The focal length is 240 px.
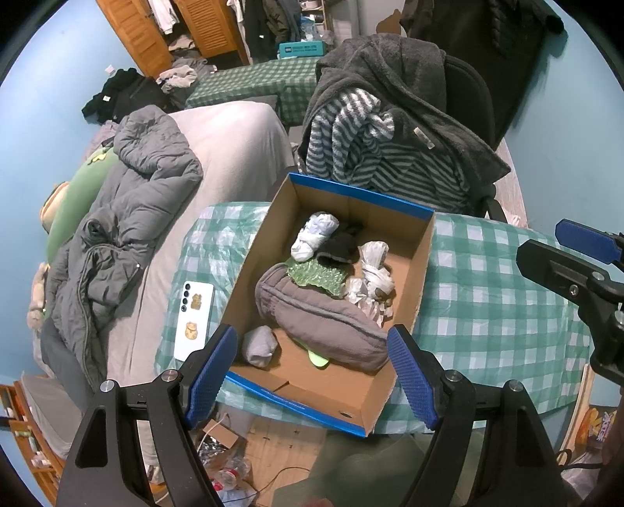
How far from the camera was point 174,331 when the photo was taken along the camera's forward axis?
40.8cm

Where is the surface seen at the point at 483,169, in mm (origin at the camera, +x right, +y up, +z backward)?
(405, 219, -425)

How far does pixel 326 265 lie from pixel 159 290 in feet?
2.233

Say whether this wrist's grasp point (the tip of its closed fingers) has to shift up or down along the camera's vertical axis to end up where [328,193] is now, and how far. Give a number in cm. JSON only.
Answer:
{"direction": "up", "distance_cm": 14.2}

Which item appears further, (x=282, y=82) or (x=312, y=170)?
(x=282, y=82)

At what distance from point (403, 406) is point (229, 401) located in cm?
29.9

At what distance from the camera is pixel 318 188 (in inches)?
14.05

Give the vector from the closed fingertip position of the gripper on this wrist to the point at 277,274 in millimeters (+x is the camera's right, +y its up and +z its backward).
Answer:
(-47, 18, -210)

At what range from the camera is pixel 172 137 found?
0.908m

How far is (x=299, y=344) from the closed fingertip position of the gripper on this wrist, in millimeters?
265

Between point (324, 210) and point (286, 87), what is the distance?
126.8 cm

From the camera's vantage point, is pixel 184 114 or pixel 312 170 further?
pixel 184 114

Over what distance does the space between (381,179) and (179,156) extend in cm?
79.2

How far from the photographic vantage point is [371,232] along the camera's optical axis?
41.7cm

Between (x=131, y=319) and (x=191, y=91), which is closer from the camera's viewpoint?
(x=131, y=319)

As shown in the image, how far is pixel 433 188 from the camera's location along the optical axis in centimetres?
56.5

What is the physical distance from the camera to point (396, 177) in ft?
1.836

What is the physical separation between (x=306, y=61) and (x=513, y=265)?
1.742m

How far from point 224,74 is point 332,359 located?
206.6 cm

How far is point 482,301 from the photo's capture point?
1.140 ft

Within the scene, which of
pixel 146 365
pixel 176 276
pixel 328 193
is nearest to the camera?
pixel 328 193

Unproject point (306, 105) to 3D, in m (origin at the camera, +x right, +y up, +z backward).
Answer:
(-0.030, 1.022, -1.313)

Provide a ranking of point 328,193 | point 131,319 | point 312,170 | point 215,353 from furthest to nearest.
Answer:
point 131,319, point 312,170, point 328,193, point 215,353

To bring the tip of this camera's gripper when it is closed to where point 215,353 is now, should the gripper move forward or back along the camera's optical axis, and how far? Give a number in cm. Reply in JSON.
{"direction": "back", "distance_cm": 3.9}

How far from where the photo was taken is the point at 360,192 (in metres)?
0.327

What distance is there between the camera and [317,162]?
1.701 feet

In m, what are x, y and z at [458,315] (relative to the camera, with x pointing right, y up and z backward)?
(0.255, -0.091, -0.349)
